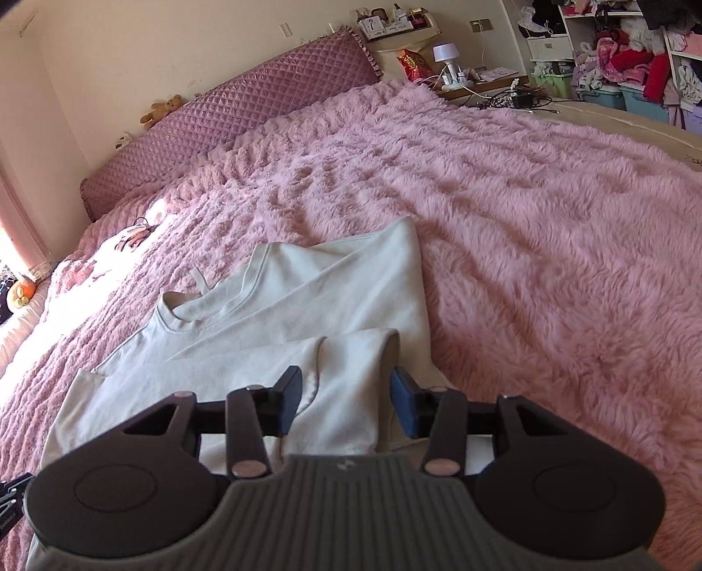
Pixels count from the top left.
distance camera to pixel (419, 276) ... 25.1 cm
pixel (133, 263) distance from viewpoint ... 87.5 cm
camera range to pixel (229, 124) ... 155.5 cm
range to pixel (141, 297) ... 52.3 cm
deeper of pixel (449, 369) and pixel (624, 363) ... pixel (449, 369)
pixel (290, 141) depth ... 125.9 cm
pixel (290, 141) → pixel (449, 369) length ... 131.0 cm
